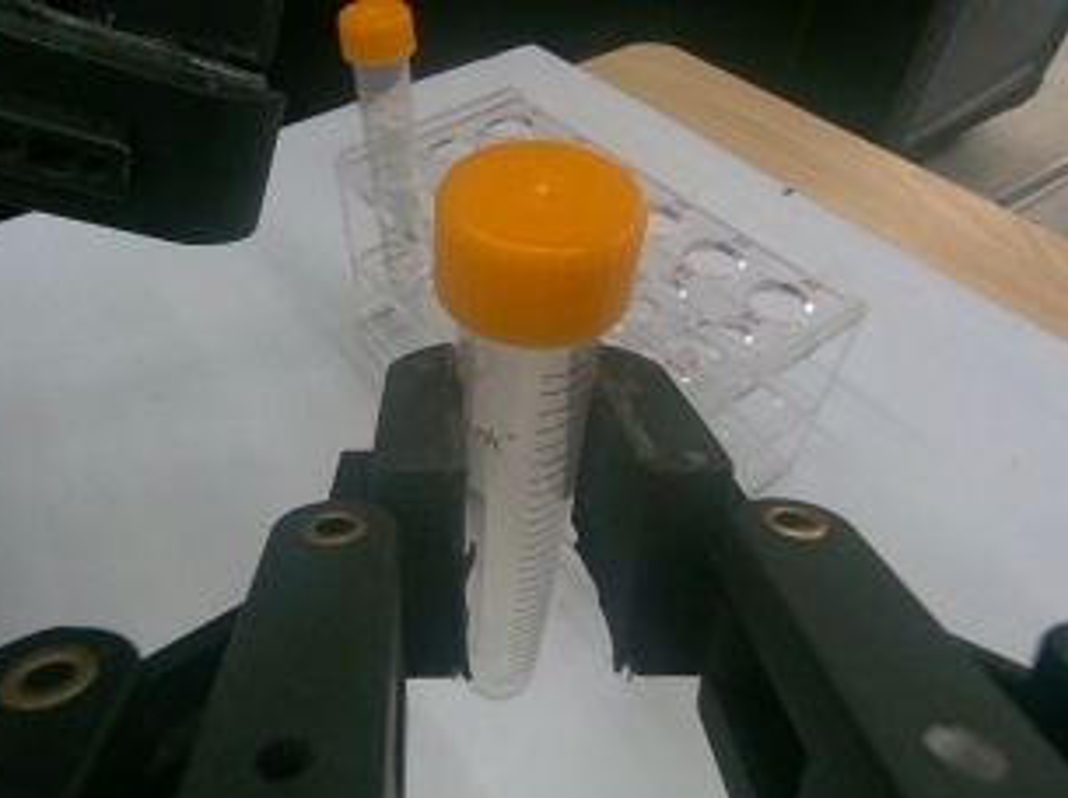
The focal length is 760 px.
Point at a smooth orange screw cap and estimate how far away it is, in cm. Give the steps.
Location: (541, 204)
Opposite edges: (435, 243), (642, 243)
Size in pixels = 642 - 435 = 207 px
Actual size ≈ 1.8 cm
Distance from the camera = focal length * actual size / size in pixels = 760 * 1.8 / 207 = 6.6 cm
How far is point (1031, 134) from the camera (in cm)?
171.6
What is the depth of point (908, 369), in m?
0.285
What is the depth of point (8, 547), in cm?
24.2
